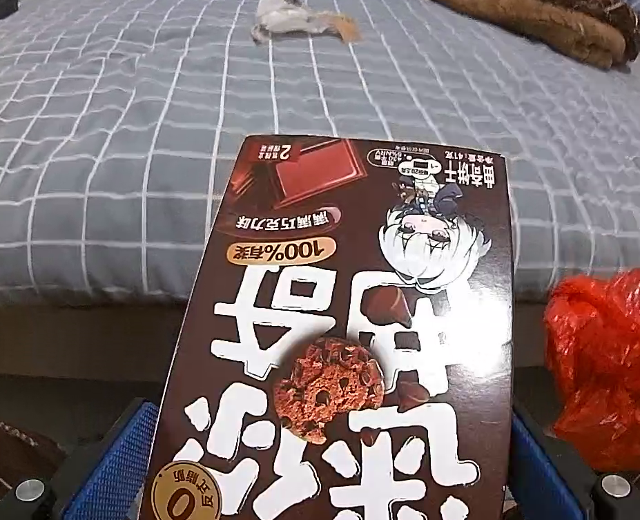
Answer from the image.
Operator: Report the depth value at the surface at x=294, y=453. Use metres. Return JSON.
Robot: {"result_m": 0.090}
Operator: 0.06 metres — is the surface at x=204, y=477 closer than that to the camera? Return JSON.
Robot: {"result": false}
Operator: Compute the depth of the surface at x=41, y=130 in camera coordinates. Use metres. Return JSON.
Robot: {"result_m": 0.316}
